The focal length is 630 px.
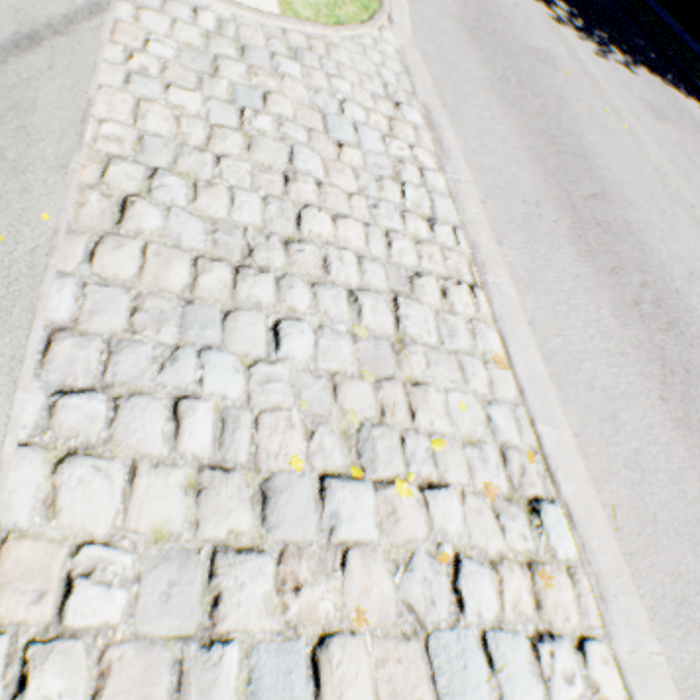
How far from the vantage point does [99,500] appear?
2.81 meters

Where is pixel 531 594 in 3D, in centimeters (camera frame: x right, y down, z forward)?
(96, 128, 374)

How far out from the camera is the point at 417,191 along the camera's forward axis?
5602mm

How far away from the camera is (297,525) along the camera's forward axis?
322 cm

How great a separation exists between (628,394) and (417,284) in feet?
6.65

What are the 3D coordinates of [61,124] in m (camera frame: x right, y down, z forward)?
(-1.94, -1.51, 3.90)

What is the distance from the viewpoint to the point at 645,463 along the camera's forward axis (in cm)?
503

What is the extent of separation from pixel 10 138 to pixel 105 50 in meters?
1.41

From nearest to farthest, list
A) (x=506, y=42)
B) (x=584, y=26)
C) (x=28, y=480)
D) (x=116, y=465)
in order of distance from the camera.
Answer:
1. (x=28, y=480)
2. (x=116, y=465)
3. (x=506, y=42)
4. (x=584, y=26)

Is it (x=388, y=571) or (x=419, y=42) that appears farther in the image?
(x=419, y=42)

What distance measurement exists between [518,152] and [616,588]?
4.85 m

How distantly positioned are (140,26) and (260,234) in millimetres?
2435

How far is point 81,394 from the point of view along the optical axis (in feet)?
9.90

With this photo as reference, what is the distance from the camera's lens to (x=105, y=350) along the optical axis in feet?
10.5

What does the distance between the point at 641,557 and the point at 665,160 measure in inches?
295

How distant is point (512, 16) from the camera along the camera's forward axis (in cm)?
1073

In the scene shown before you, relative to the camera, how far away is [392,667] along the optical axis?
3085 millimetres

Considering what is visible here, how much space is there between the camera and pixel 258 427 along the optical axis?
3.40m

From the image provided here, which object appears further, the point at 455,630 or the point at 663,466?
the point at 663,466

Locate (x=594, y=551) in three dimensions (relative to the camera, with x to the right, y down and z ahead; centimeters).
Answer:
(146, 117, 421)

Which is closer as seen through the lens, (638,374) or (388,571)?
(388,571)

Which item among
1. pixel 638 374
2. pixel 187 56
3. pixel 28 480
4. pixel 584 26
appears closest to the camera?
pixel 28 480

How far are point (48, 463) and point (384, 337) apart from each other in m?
2.22
